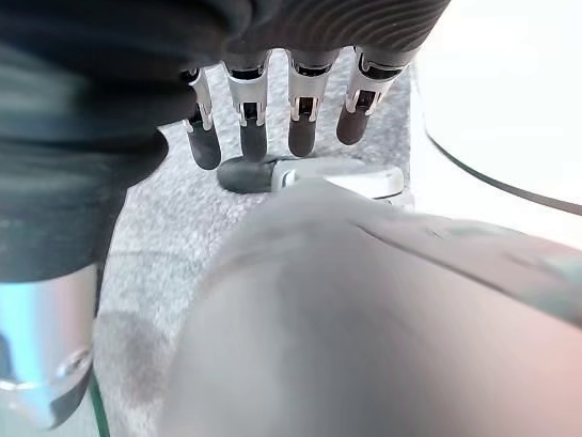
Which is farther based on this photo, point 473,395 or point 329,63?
point 329,63

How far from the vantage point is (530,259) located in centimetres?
11.9

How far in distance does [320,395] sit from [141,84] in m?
0.088

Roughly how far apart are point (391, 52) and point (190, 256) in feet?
1.943

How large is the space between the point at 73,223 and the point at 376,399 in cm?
7.3

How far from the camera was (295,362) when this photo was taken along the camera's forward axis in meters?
0.103

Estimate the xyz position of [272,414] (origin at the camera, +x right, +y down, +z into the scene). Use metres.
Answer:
(-0.005, 0.055, 0.094)

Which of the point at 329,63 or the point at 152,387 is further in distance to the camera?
the point at 152,387

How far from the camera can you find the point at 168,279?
2.111 feet

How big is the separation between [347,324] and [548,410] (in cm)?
4.2

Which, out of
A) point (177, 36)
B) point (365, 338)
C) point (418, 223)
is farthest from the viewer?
point (418, 223)

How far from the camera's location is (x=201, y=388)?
3.12 inches

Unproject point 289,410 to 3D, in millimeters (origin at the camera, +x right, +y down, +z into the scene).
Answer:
(0, 54, 93)

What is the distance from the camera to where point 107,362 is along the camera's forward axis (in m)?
0.667

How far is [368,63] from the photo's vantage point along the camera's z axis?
0.116 meters

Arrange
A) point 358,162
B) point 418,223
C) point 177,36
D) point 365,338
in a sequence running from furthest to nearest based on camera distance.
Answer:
point 358,162, point 418,223, point 365,338, point 177,36

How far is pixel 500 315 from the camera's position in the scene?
88 mm

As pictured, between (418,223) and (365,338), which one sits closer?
(365,338)

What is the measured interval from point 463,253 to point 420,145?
0.579 m

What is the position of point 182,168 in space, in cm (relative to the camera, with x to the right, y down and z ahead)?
(-19.8, -9.0, 61.0)

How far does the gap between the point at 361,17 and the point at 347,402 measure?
95 mm

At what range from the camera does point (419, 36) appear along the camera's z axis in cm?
9.6

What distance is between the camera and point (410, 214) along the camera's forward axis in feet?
0.464
